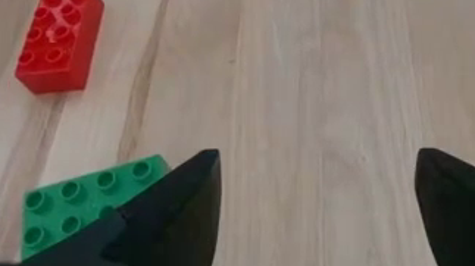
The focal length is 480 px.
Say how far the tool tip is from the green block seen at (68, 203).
~0.138 m
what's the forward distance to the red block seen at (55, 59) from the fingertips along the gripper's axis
~0.140 m
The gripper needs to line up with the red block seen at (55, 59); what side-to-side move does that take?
left by 0.122 m
